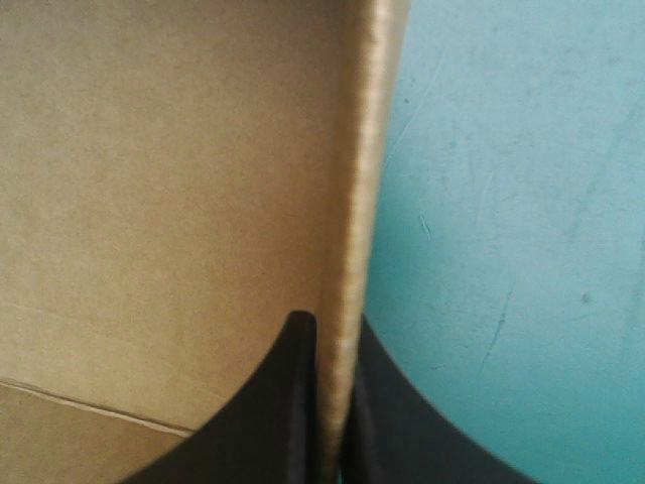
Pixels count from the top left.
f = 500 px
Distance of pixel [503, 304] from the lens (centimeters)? approximately 22.2 centimeters
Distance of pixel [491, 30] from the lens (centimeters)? approximately 21.4 centimeters
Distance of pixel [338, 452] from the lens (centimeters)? approximately 9.7 centimeters
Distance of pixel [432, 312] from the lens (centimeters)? approximately 22.4 centimeters
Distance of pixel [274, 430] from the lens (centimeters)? approximately 7.2 centimeters
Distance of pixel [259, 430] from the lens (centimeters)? approximately 7.2 centimeters
